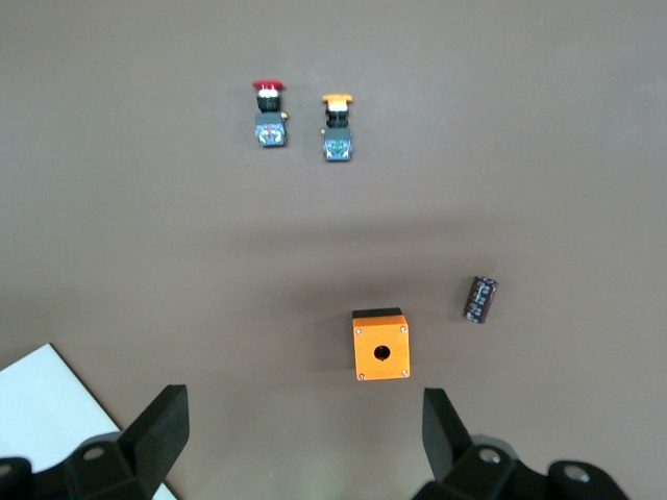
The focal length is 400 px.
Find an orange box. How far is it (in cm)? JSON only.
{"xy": [380, 332], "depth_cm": 53.2}
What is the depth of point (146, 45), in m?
0.510
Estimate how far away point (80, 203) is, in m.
0.557
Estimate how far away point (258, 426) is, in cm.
63.6
